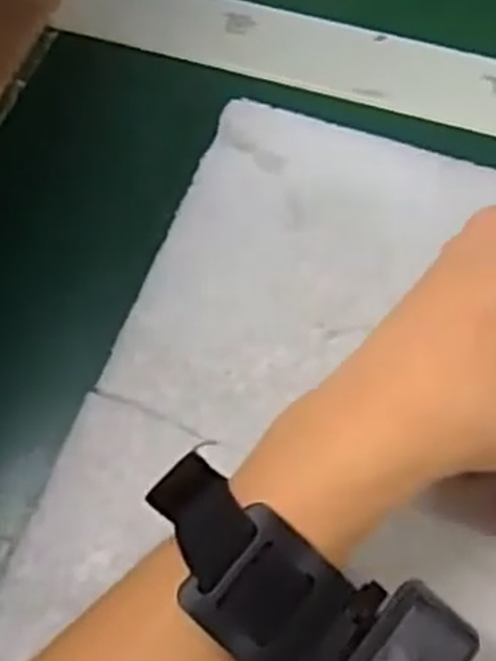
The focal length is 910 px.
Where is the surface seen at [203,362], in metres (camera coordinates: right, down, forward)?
(-0.017, 0.012, 0.347)

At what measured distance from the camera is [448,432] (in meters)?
0.26

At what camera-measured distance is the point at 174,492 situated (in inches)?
11.19

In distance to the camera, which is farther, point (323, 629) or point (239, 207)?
point (239, 207)

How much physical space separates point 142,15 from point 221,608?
11.46 inches

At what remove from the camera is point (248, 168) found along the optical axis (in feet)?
1.23

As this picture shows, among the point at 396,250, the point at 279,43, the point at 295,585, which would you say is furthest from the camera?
the point at 279,43

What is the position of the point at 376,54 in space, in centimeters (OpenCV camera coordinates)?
(5.9, -12.7, 40.5)

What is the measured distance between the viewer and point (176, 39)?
0.42 metres

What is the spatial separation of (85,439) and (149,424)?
0.077ft

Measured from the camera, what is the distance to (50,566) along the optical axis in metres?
0.33

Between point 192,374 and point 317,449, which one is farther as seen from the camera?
point 192,374

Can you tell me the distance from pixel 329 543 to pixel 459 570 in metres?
0.07

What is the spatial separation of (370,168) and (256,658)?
0.20 m

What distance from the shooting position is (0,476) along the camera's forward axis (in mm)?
390

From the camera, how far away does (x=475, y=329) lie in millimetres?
267

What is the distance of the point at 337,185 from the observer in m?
0.37

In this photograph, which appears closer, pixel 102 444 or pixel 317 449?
pixel 317 449

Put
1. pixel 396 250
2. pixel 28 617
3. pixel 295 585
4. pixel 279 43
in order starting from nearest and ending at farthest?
pixel 295 585 → pixel 28 617 → pixel 396 250 → pixel 279 43

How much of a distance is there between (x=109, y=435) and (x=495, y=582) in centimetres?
14.4

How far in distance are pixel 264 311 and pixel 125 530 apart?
0.311 ft

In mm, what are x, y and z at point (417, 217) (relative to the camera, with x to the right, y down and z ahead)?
(69, -45, 361)

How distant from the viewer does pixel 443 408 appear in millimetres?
262
